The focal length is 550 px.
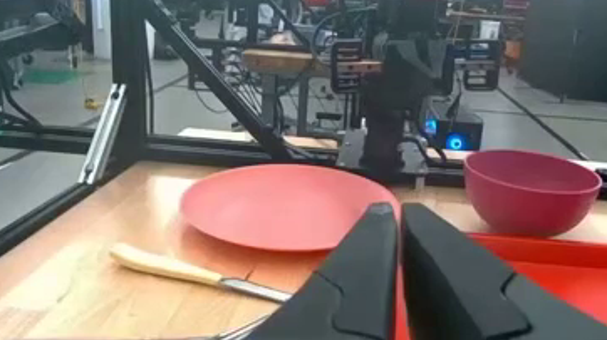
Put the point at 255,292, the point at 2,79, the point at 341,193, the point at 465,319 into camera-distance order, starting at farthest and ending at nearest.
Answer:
the point at 2,79, the point at 341,193, the point at 255,292, the point at 465,319

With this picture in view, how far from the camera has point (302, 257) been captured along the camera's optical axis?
21.29 inches

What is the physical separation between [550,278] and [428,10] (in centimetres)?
29.9

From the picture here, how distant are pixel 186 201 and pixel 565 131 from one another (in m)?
4.187

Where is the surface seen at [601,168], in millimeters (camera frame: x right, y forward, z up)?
(456, 797, 2)

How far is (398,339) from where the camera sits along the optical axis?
1.356 feet

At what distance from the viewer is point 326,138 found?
94.6cm

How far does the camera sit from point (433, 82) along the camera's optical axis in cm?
53.6

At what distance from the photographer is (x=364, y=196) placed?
26.49 inches

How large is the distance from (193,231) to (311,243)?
0.124 m

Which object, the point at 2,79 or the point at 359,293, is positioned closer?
the point at 359,293

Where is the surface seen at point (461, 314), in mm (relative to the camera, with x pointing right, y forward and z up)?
(21, 72, -19)

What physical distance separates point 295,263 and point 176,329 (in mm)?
138

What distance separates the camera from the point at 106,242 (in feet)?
1.814

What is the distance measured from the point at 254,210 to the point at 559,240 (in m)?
0.335

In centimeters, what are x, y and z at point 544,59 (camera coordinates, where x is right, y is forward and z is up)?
(240.1, 520.1, 110.3)

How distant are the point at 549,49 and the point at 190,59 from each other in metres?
5.148

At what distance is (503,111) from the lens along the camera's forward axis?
466.3 cm

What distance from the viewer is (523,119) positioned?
4.443m

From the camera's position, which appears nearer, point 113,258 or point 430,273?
point 430,273

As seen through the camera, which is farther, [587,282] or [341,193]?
[341,193]

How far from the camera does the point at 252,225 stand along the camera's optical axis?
23.68 inches

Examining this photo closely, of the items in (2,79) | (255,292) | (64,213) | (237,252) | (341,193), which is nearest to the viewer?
(255,292)
